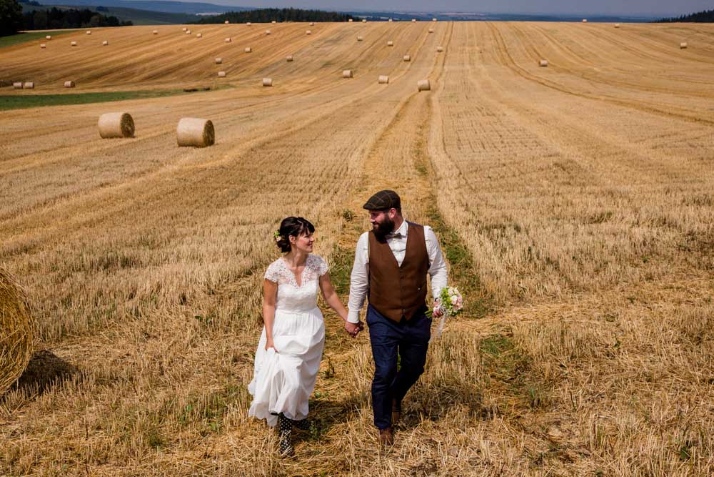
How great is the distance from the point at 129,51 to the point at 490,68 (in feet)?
120

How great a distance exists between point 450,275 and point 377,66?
1993 inches

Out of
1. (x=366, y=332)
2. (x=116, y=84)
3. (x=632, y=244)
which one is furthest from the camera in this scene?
(x=116, y=84)

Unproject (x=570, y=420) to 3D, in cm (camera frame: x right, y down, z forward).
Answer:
(196, 166, 567)

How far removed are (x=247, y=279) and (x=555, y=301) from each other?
461 centimetres

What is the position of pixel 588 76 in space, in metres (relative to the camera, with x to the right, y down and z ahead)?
(16.80, -11.70, 44.84)

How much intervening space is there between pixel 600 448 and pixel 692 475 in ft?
2.29

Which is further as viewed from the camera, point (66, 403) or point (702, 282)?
point (702, 282)

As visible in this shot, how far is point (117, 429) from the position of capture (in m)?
5.59

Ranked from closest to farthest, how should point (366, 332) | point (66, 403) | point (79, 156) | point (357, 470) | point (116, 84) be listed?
point (357, 470)
point (66, 403)
point (366, 332)
point (79, 156)
point (116, 84)

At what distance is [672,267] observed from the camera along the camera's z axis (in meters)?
9.64

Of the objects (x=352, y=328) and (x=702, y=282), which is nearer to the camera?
(x=352, y=328)

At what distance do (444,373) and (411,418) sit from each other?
0.83 meters

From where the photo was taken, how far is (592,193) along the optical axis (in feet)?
47.2

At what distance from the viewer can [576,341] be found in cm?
712

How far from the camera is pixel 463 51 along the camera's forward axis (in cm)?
6109

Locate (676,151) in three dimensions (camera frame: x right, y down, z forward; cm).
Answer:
(962, -260, 1862)

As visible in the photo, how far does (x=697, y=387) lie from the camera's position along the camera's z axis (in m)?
6.04

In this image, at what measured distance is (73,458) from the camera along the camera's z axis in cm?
522

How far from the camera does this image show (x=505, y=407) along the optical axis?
5.95 meters

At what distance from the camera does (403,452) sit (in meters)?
5.31

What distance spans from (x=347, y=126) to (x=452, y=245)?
16.6 m

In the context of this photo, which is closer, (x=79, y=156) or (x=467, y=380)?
(x=467, y=380)
